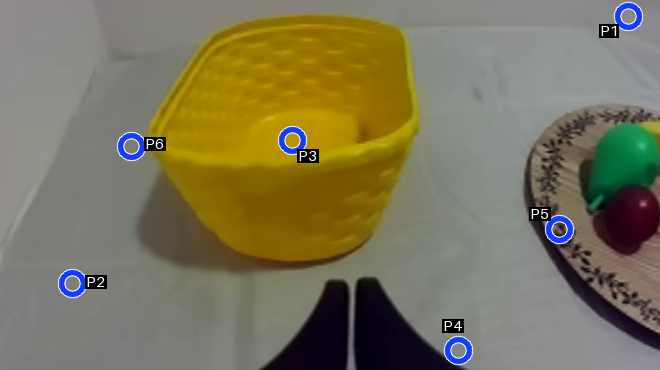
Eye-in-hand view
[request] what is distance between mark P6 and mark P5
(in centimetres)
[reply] Roughly 45.4 centimeters.
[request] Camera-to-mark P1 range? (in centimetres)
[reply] Roughly 65.4 centimeters.
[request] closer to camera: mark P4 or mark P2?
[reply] Mark P4.
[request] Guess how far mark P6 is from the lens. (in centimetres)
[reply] Roughly 49.9 centimeters.
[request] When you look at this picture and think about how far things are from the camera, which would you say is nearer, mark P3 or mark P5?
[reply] Mark P5.
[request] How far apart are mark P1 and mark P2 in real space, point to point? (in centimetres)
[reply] Roughly 90.4 centimeters.
